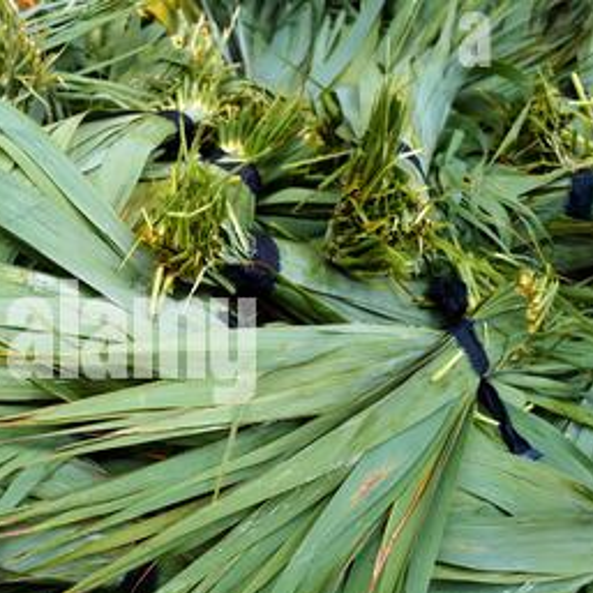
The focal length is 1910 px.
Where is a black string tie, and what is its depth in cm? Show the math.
Position in the image: (478, 358)
Endpoints: (439, 278), (527, 458)
Span in pixels = √((527 − 439)² + (458 − 278)²) = 200 px
Real span ≈ 12.0 cm
Depth = focal length × real span ÷ span in pixels = 1910 × 12.0 ÷ 200 = 114.6 cm
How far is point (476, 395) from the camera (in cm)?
112.4
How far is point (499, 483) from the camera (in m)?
1.099
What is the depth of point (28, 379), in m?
1.084
